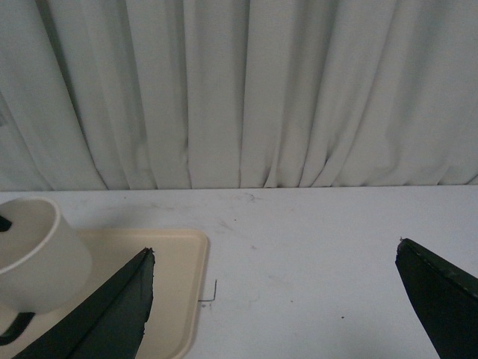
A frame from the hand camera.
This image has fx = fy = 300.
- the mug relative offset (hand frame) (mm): left by 202, down by 131, forward by 134
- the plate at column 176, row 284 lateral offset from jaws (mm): left by 94
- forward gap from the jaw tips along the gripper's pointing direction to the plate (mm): 206
